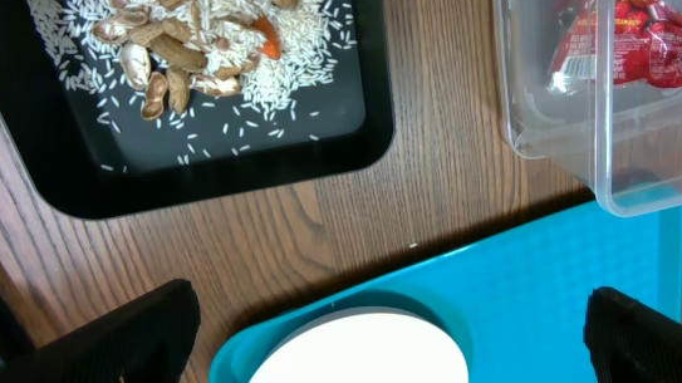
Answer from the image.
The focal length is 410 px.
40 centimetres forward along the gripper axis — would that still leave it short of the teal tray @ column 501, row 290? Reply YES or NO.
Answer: NO
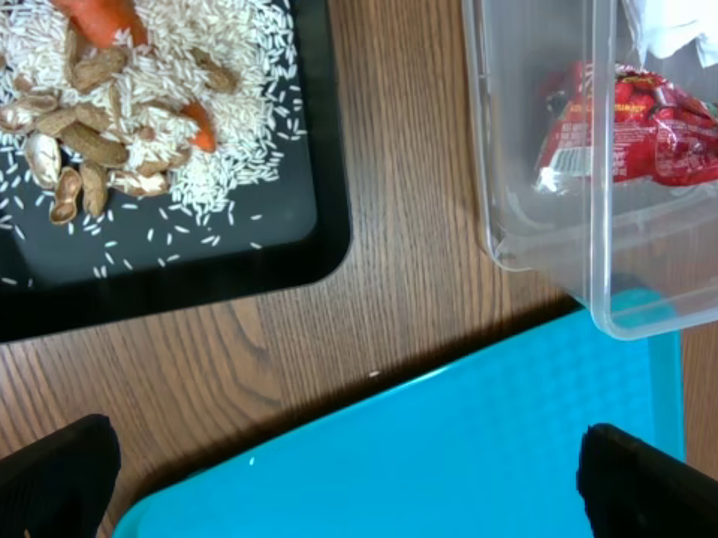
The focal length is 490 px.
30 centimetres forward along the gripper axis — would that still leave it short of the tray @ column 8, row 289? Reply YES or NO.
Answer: NO
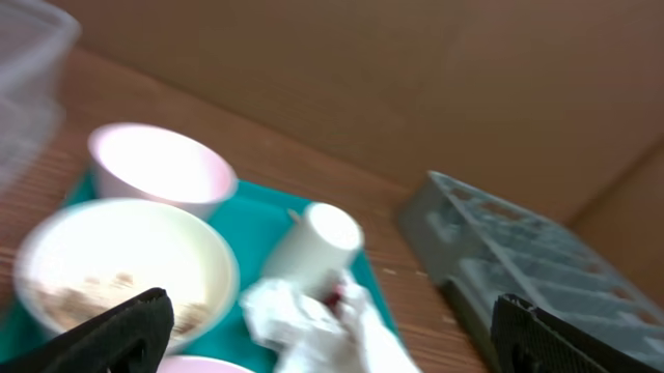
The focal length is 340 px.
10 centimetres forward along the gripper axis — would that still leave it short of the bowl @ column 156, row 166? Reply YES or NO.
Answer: YES
